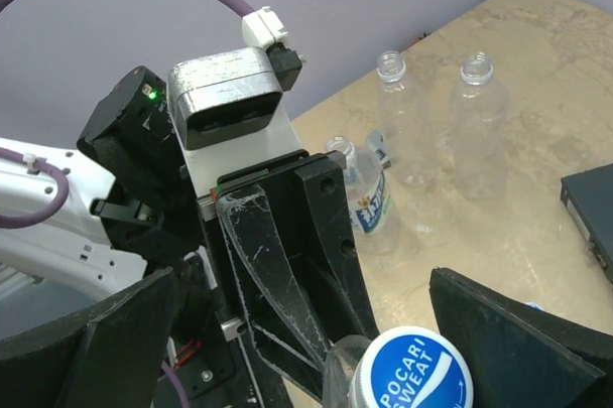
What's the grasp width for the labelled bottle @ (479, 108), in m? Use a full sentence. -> In reality, the labelled bottle @ (479, 108) is 0.056 m wide.
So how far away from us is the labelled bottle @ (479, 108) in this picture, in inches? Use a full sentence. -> In camera coordinates, the labelled bottle @ (479, 108) has a depth of 18.2 in.
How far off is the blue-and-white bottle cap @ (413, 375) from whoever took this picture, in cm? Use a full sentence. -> The camera is separated from the blue-and-white bottle cap @ (413, 375) by 11.3 cm.
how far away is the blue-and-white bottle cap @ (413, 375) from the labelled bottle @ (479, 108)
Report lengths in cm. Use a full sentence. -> As the crow flies, the labelled bottle @ (479, 108) to the blue-and-white bottle cap @ (413, 375) is 40.0 cm.
